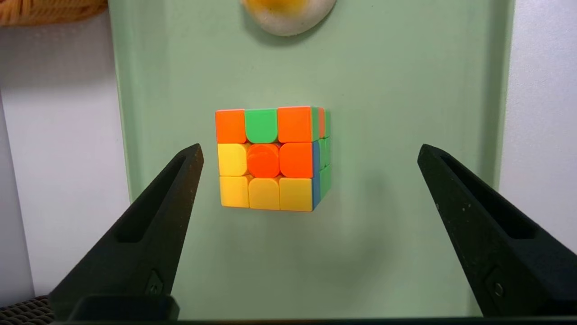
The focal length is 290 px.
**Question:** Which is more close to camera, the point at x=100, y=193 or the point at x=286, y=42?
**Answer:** The point at x=286, y=42.

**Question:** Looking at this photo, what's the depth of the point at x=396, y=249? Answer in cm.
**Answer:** 20.0 centimeters.

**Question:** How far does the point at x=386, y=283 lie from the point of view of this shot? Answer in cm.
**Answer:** 20.6 centimeters.

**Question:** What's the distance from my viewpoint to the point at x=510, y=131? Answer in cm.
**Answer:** 17.2 centimeters.

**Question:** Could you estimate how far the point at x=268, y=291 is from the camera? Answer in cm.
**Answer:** 23.4 centimeters.

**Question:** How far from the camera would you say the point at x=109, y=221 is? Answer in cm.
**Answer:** 28.2 centimeters.

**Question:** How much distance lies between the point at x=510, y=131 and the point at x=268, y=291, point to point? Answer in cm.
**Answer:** 20.2 centimeters.

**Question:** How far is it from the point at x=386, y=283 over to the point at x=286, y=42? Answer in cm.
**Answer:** 18.3 centimeters.

